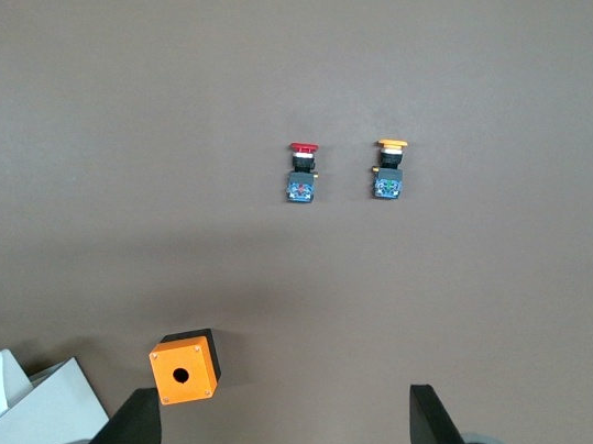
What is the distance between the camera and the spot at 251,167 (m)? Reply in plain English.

The spot at 251,167 appears at a camera distance of 0.595m.

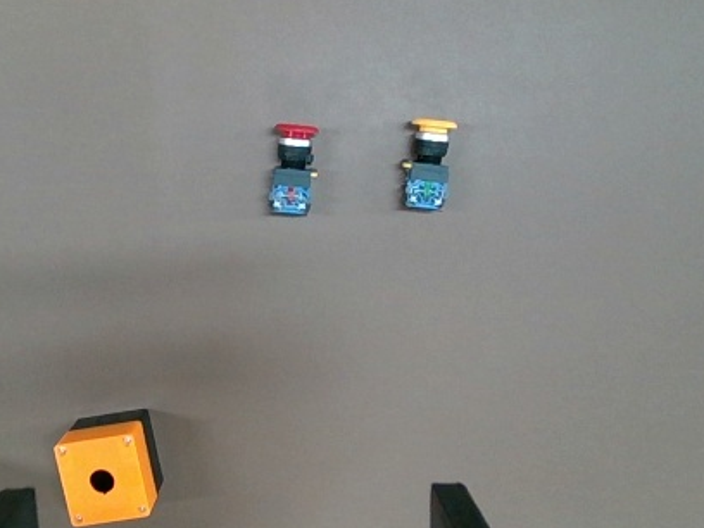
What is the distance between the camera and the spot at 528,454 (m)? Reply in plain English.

The spot at 528,454 appears at a camera distance of 0.659m.

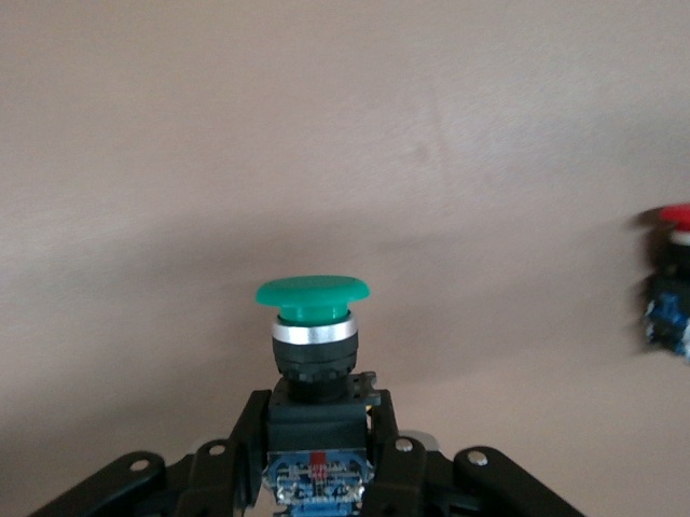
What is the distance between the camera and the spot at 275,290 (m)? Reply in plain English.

The spot at 275,290 appears at a camera distance of 0.138m.

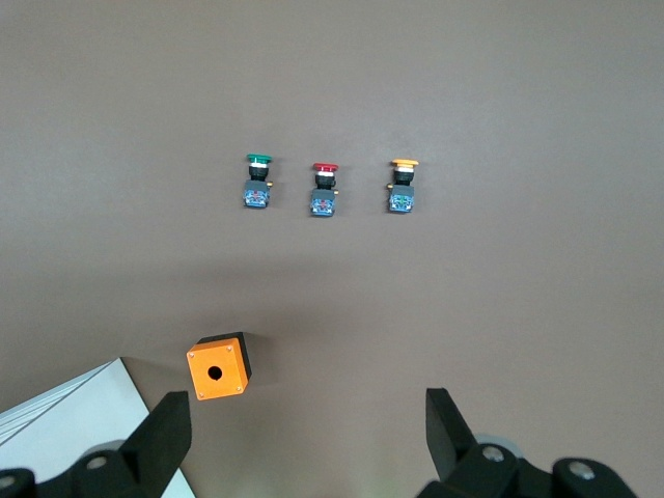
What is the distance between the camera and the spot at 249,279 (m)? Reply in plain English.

The spot at 249,279 appears at a camera distance of 0.642m.

